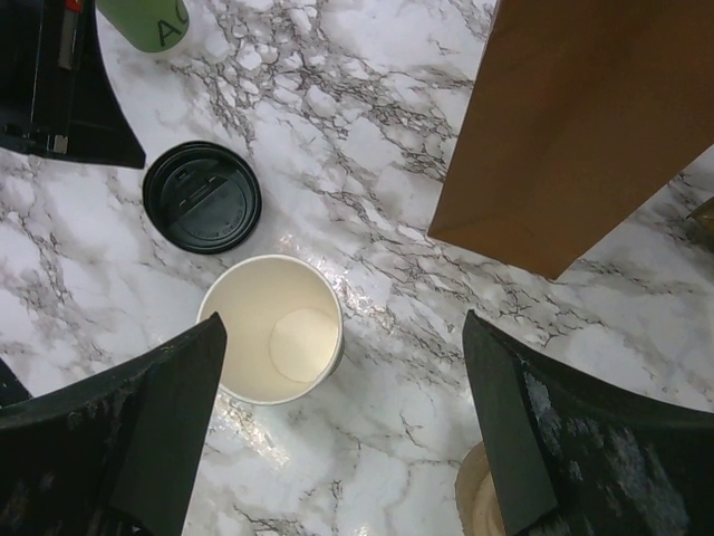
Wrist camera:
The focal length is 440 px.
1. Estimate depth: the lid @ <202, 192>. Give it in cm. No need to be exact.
38cm
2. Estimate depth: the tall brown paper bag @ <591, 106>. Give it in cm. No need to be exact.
20cm
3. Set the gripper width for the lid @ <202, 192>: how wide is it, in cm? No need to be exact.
10cm
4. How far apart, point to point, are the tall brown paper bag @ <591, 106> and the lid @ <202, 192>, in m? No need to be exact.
0.30m
